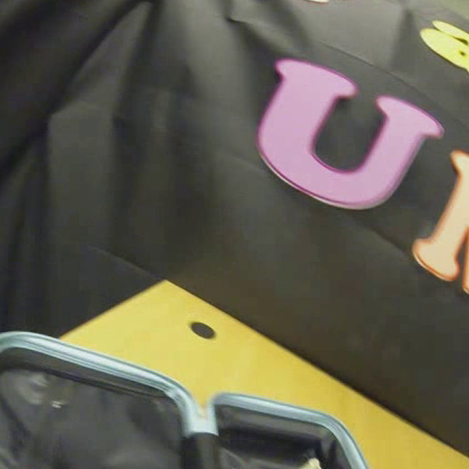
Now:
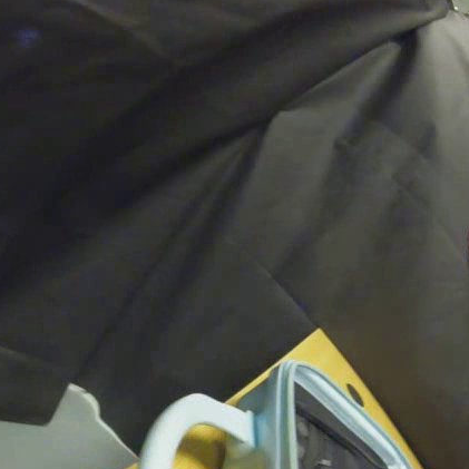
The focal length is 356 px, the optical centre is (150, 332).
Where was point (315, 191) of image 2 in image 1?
[107, 167]
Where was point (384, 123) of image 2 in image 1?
[146, 82]
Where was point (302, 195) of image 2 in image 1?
[97, 176]
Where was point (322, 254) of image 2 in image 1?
[136, 218]
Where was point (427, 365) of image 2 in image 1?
[277, 279]
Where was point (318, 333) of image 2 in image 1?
[164, 284]
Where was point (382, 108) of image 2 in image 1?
[142, 67]
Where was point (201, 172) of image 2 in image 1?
[2, 195]
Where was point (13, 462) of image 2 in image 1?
out of view
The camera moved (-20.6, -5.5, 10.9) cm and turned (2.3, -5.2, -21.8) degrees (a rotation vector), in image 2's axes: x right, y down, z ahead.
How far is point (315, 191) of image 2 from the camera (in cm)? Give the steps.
Same point in image 1: (107, 167)
Lens distortion: too large to triangulate
Depth by eye ≈ 60.1 cm
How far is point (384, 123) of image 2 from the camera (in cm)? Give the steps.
Same point in image 1: (146, 82)
Lens distortion: too large to triangulate
Depth by eye ≈ 48.2 cm
